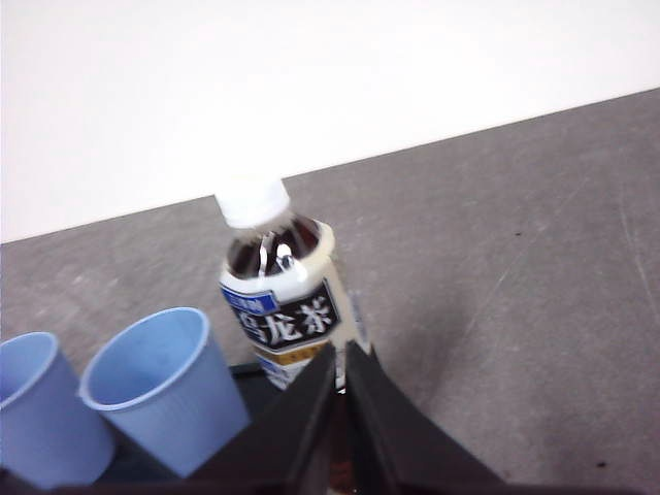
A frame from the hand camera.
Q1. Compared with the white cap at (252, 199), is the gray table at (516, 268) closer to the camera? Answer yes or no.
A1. No.

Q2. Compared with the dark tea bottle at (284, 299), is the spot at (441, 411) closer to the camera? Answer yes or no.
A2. No.

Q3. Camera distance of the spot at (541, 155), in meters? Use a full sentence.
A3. Seen from the camera, the spot at (541, 155) lies at a depth of 0.565 m.

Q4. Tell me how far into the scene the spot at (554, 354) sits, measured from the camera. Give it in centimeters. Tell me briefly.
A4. The spot at (554, 354) is at a depth of 32.8 cm.

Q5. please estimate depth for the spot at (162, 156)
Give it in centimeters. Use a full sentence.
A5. The camera is separated from the spot at (162, 156) by 74.5 cm.

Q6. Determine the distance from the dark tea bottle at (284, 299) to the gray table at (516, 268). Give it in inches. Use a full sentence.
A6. Going straight from the dark tea bottle at (284, 299) to the gray table at (516, 268) covers 10.7 in.

